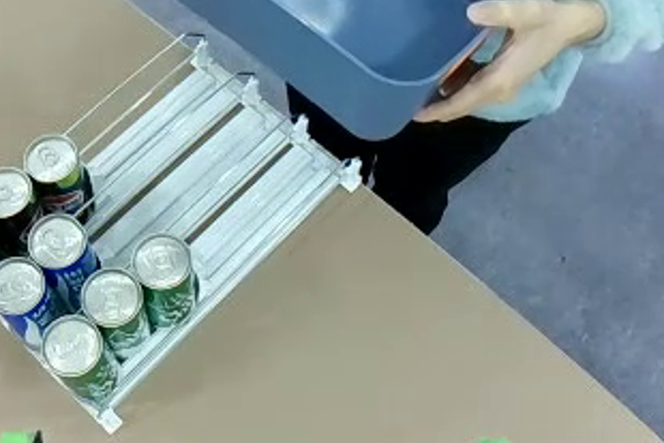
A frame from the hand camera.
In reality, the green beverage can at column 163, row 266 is 45 mm wide.
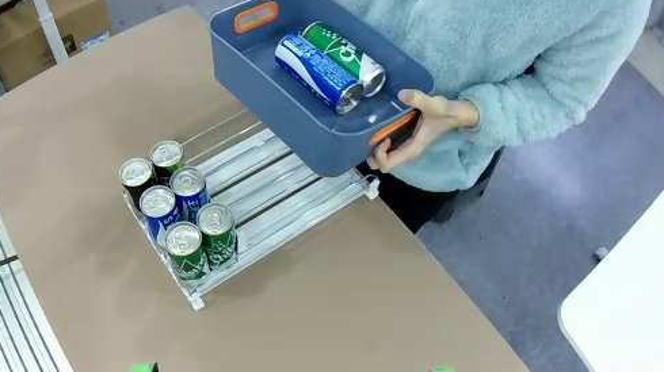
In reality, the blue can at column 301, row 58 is 50 mm wide.
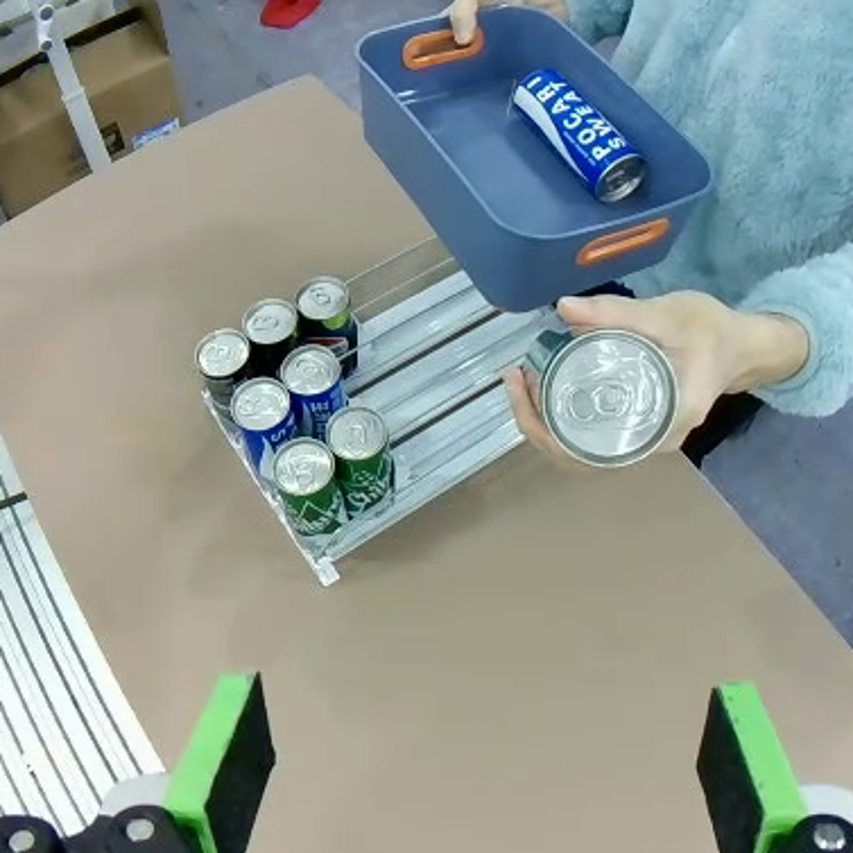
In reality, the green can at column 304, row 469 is 48 mm wide.
